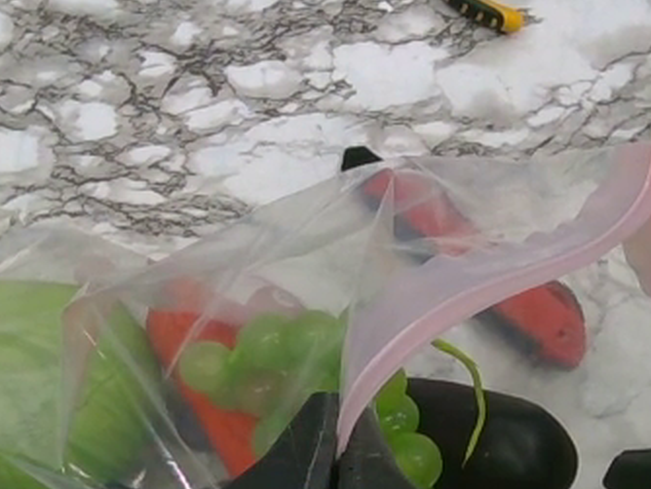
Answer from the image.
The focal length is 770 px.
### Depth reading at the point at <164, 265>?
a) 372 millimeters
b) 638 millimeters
a

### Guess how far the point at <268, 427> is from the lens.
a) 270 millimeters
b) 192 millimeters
a

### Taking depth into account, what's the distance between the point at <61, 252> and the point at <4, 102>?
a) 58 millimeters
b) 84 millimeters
b

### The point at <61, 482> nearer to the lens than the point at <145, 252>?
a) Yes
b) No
a

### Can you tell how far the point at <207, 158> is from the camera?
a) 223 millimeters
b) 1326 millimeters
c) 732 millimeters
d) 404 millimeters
d

